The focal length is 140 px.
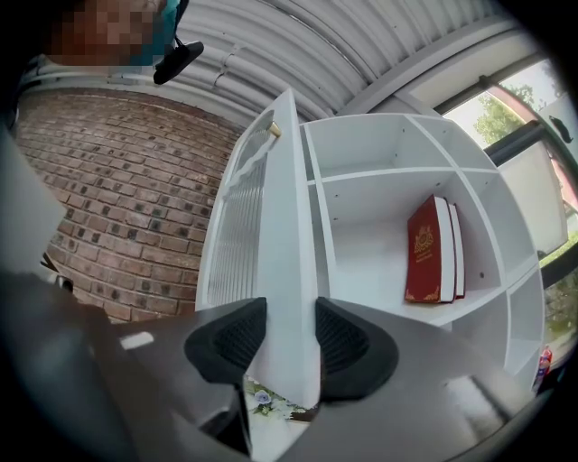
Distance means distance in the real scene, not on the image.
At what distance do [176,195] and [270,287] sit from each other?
2.211 feet

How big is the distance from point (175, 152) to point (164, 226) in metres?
0.437

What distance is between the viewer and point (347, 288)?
42.2cm

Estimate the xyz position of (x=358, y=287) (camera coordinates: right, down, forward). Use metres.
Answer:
(0.232, 0.194, 0.410)

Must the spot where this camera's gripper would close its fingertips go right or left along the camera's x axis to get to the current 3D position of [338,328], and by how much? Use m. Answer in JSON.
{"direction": "right", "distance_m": 0.035}

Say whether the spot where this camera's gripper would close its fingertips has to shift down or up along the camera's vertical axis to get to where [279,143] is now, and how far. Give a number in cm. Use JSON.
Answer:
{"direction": "up", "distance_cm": 16.3}

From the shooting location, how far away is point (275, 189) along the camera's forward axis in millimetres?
136

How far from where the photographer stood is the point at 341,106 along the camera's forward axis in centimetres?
108.4

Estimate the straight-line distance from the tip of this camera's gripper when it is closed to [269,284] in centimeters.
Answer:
1.2

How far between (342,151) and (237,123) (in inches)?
38.15

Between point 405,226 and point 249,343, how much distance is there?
569mm

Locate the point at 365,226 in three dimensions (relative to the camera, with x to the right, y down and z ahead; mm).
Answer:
(284, -14, 469)

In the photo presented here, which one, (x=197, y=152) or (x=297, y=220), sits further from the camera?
(x=197, y=152)

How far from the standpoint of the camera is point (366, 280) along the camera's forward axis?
408 millimetres

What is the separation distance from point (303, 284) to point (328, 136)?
58.4cm

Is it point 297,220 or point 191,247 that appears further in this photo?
point 191,247

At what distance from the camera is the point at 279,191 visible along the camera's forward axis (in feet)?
0.433

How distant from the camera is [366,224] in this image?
0.470m

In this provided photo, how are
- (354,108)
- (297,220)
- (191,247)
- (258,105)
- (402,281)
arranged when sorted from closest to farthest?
(297,220)
(402,281)
(191,247)
(258,105)
(354,108)

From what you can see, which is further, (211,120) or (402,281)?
(211,120)

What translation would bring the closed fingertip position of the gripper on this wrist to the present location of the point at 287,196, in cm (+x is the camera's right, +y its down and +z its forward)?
(0.6, -8.4, 1.9)

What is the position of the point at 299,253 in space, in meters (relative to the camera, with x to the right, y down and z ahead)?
(0.008, 0.018, 0.105)

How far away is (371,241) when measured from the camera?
0.444 meters

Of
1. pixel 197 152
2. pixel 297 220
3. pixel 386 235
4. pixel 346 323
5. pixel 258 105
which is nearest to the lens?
pixel 346 323

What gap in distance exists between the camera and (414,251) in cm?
33.7

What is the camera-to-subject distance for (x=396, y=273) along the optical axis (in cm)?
37.6

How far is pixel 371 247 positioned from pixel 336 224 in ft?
0.500
